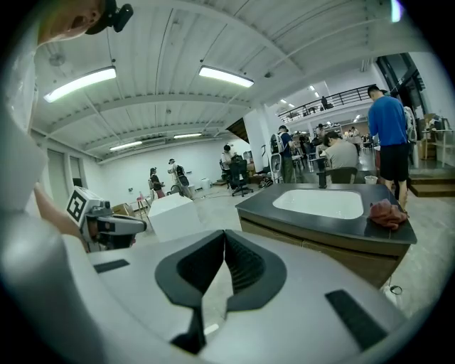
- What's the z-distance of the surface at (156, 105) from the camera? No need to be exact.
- about 210 cm
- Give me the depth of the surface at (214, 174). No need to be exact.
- about 533 cm
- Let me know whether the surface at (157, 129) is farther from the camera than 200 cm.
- yep
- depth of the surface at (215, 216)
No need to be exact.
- about 223 cm
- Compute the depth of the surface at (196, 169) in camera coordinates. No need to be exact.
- about 488 cm
